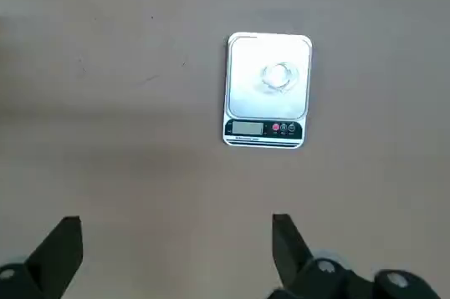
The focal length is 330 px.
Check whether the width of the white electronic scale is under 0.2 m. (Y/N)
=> Y
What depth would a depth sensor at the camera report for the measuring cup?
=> 0.56 m
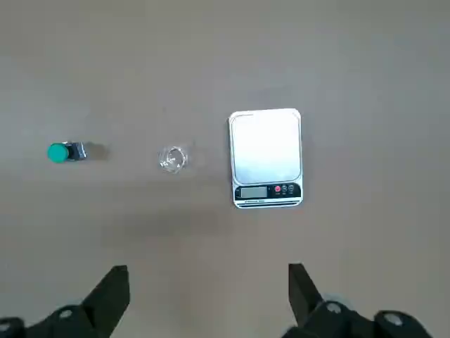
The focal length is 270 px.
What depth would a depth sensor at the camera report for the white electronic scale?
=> 0.56 m
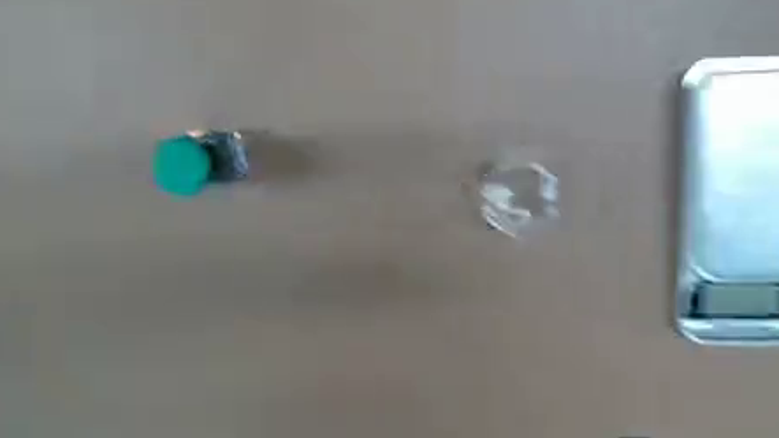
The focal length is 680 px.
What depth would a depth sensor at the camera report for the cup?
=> 0.50 m
